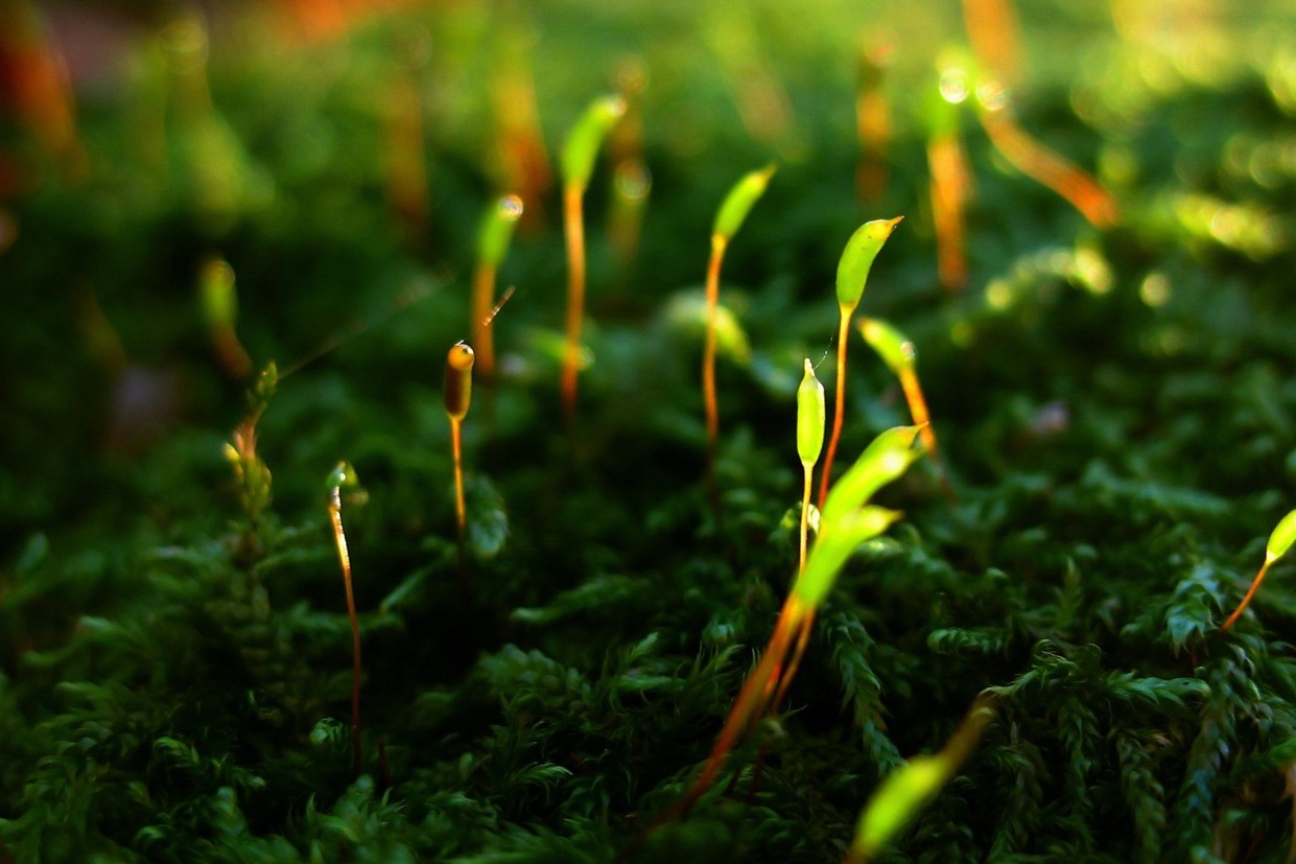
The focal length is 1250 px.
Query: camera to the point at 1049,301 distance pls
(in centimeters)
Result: Estimated at 6.3 cm.
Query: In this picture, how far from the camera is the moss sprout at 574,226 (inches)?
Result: Around 2.2 in.
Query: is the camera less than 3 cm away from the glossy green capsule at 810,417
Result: no
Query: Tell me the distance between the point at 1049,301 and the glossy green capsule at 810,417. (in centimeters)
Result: I'd say 2.5 cm.
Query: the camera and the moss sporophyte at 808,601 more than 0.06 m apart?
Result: no
